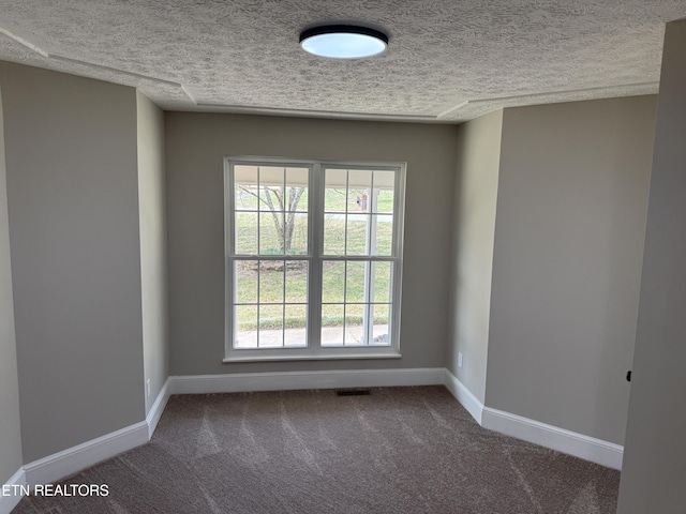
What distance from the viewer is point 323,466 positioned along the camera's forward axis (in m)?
2.97

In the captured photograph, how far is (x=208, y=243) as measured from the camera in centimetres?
388

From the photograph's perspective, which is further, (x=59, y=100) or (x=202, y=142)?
(x=202, y=142)

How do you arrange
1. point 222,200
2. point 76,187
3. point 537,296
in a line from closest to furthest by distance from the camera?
1. point 76,187
2. point 537,296
3. point 222,200

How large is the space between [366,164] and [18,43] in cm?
264

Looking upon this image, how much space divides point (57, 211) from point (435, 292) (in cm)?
308

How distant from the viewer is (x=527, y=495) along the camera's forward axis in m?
2.72

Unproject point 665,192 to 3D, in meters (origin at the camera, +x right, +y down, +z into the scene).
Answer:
(1.30, -0.26, 1.83)

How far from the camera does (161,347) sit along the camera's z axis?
366 cm

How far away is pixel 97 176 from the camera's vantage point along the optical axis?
9.05 feet

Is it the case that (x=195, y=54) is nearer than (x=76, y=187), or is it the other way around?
(x=195, y=54)

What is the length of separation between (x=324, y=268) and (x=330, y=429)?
1.41 metres

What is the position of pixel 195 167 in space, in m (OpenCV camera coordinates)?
(-1.24, -0.75, 3.79)

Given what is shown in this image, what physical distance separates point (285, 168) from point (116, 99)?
151 cm

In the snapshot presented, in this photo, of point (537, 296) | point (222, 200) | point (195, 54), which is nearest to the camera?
point (195, 54)

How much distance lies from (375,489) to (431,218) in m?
2.36

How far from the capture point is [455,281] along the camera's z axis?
4.13 meters

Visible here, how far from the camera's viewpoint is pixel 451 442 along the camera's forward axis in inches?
130

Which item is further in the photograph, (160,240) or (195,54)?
(160,240)

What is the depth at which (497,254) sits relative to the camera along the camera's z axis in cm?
339

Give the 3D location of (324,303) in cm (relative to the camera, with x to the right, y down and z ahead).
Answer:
(-17, 43, 420)

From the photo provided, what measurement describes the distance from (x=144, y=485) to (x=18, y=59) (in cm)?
248

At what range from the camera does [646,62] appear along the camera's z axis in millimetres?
2205
